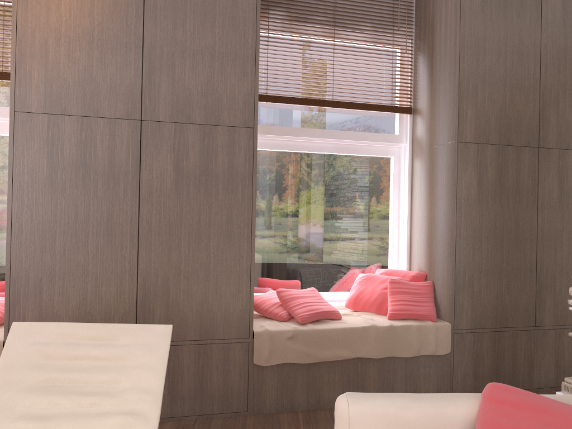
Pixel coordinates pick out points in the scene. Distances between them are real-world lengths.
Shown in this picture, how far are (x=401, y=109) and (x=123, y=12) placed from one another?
2198 mm

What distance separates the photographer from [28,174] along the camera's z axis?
2.78 metres

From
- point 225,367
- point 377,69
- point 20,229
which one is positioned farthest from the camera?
point 377,69

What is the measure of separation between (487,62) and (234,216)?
6.95ft

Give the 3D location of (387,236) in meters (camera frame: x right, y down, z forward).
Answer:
(0.85, 0.18, 4.13)

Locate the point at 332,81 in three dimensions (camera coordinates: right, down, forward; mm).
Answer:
(371, -1055, 3938)

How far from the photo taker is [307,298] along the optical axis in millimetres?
3520

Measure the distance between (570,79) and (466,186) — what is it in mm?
1210

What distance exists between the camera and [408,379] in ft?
11.1

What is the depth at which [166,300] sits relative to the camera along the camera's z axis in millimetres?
2971

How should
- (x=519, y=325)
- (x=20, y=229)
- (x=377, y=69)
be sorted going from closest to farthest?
1. (x=20, y=229)
2. (x=519, y=325)
3. (x=377, y=69)

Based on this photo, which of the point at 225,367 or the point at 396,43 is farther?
the point at 396,43

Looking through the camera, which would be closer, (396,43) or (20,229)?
(20,229)

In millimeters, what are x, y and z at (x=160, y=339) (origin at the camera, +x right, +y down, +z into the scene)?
(-544, 539, 2140)

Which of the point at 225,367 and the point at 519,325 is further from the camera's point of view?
the point at 519,325

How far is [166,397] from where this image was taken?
2.97m

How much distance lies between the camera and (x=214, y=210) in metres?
3.04

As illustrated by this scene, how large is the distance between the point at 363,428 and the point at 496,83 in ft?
9.81

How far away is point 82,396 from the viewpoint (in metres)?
2.02

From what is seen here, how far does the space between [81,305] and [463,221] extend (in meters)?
2.56

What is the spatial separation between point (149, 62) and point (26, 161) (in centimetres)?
90

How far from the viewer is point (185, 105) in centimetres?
300

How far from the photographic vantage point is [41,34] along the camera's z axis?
110 inches
